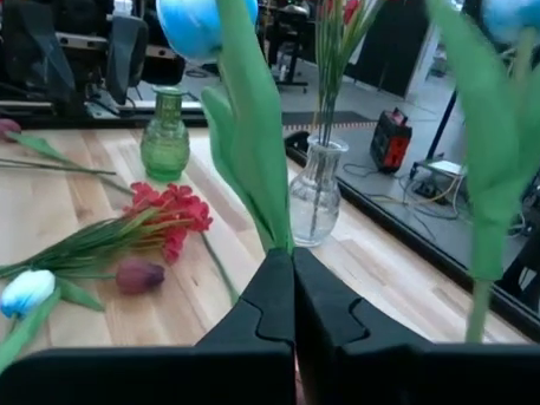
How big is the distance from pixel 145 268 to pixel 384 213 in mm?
368

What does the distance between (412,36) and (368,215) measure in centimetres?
594.9

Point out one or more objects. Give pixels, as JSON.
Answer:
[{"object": "bud", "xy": [196, 15]}]

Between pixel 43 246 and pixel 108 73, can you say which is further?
pixel 43 246

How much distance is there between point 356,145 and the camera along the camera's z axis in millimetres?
3876

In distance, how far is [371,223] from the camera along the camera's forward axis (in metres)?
0.589

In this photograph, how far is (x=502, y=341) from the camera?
41.2 cm

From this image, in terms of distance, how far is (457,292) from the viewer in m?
0.477

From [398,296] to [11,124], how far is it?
62.1 centimetres

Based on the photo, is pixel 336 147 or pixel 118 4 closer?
pixel 118 4

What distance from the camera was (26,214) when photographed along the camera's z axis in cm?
44.1

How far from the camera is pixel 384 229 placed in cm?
57.9

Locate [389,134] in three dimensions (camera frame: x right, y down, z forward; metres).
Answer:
(1.022, -0.591, 3.338)

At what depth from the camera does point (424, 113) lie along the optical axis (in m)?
5.146

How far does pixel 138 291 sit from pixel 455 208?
9.922ft

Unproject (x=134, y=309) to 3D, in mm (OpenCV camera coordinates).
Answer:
(-126, 99, 350)

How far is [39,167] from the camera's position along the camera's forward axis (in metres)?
0.537

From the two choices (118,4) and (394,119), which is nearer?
(118,4)
